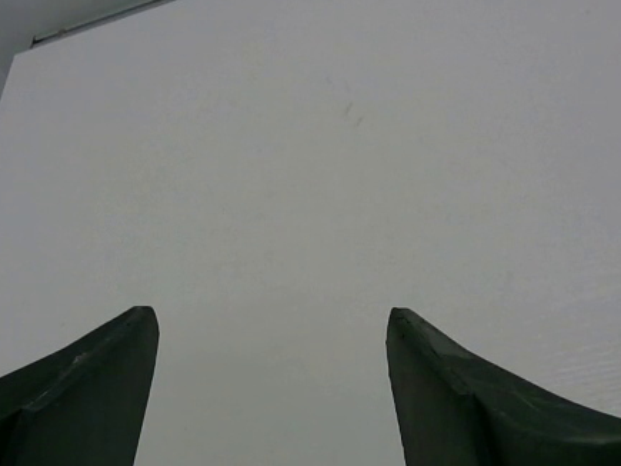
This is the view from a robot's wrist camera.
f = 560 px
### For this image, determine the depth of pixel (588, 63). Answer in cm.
37.7 cm

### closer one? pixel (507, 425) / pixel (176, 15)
Pixel (507, 425)

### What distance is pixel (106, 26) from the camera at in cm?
58.1 cm

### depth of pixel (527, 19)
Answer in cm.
41.6 cm

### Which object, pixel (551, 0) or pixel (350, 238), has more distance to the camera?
Pixel (551, 0)

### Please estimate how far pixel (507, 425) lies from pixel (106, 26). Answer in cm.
61.3 cm

